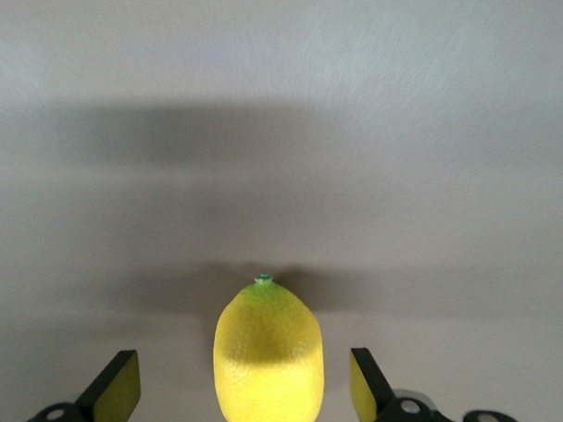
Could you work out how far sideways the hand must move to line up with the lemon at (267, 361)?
right: 0.010 meters

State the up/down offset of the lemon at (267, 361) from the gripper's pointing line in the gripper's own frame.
down: 0.006 meters

